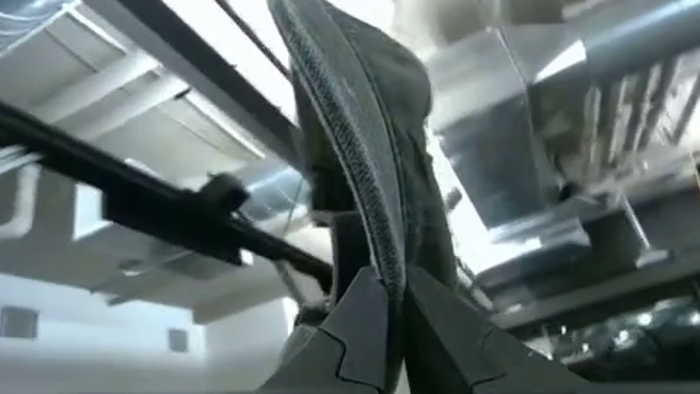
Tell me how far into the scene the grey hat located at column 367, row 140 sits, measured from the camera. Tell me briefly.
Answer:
That's 4.2 in.
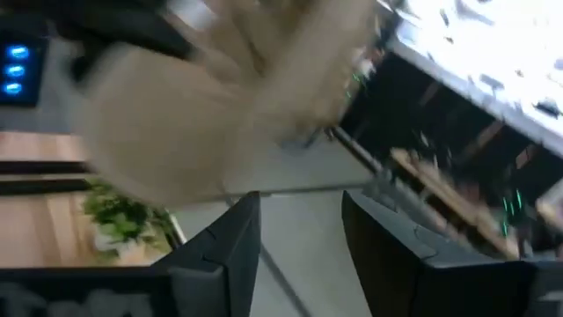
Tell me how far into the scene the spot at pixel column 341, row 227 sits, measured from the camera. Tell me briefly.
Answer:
That's 107.8 in.
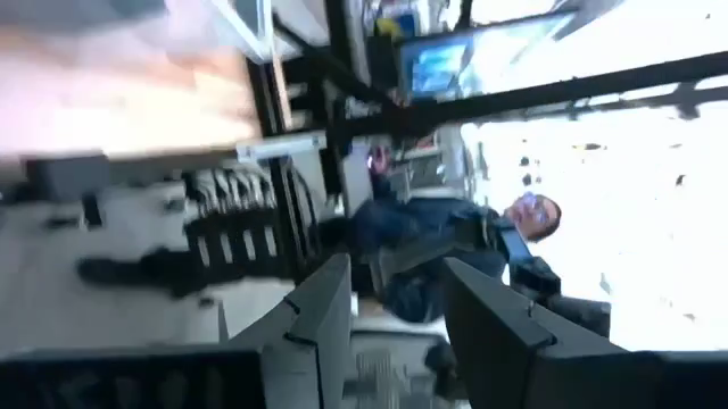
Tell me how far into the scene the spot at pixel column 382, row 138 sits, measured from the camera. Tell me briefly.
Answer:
That's 24.9 in.
